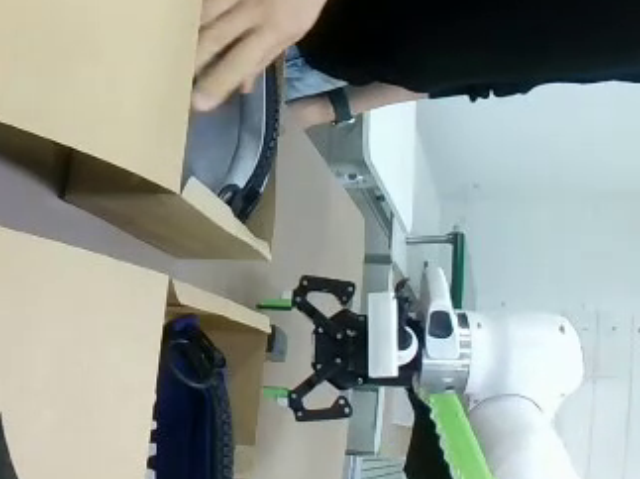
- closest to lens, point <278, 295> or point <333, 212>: point <278, 295>
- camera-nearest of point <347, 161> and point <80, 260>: point <80, 260>
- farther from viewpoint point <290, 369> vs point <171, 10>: point <290, 369>
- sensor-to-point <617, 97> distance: 320.2 cm
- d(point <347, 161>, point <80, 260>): 117.1 cm
